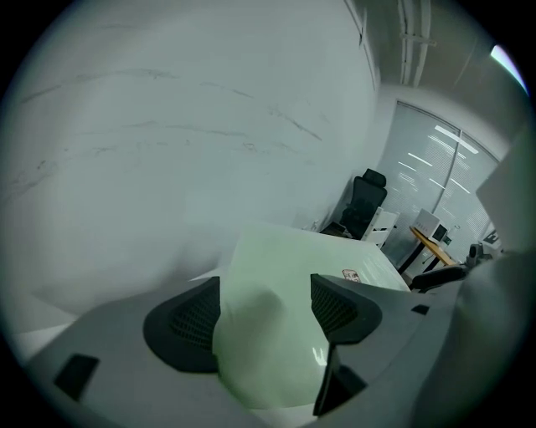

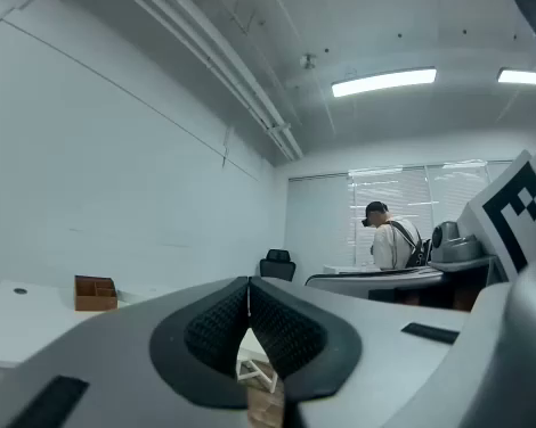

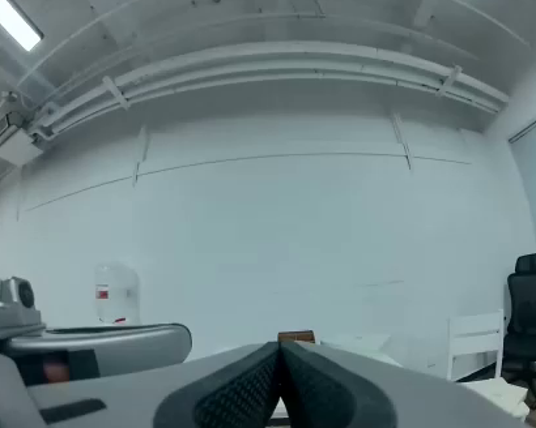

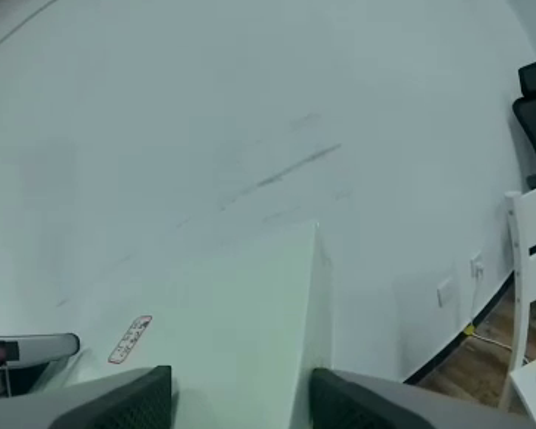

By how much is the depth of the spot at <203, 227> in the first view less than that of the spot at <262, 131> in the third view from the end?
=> 247.0 centimeters.
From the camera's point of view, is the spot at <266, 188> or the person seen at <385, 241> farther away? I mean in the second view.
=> The spot at <266, 188>.
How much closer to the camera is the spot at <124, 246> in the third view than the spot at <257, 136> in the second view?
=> 115.5 centimeters.
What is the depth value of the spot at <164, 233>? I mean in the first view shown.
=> About 27.9 centimeters.
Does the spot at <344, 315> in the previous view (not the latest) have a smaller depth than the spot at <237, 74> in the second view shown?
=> Yes.
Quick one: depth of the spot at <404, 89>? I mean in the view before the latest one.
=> About 183.1 centimeters.
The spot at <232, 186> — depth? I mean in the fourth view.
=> About 61.6 centimeters.
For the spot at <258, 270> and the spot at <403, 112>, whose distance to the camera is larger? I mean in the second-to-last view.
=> The spot at <403, 112>.
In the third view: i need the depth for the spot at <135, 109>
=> About 199.9 centimeters.
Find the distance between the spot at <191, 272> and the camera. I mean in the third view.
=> About 139.8 centimeters.
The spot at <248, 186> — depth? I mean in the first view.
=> About 41.6 centimeters.
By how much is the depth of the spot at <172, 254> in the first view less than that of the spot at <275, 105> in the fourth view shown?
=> 32.9 centimeters.
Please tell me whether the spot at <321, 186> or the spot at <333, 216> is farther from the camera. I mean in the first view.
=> The spot at <333, 216>.
